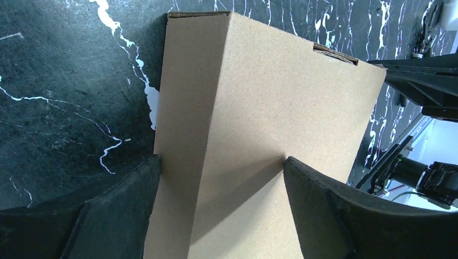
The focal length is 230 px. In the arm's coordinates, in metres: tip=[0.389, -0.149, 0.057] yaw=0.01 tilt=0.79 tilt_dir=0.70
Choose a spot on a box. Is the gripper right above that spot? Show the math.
Box: pixel (268, 98)
Spot straight below the gripper: (221, 159)
Offset right in the picture ≈ 0.009 m
Offset up in the picture ≈ 0.045 m
Picture right, in the arm's axes = (cos(yaw), sin(yaw)) = (cos(0.01), sin(0.01)) = (1.000, 0.010)
Picture up, in the arm's axes = (-sin(yaw), cos(yaw)) = (-0.010, 1.000)
Move = offset right × picture right + offset up × picture up = 0.009 × (1.000, 0.010) + 0.045 × (-0.010, 1.000) = (0.009, 0.045) m
Goal = tip + move = (0.389, -0.149) + (0.009, 0.045) = (0.398, -0.104) m
Distance to move = √(0.009² + 0.045²) = 0.046 m
Lined up (within 0.02 m)? 0.046 ≥ 0.02, so no
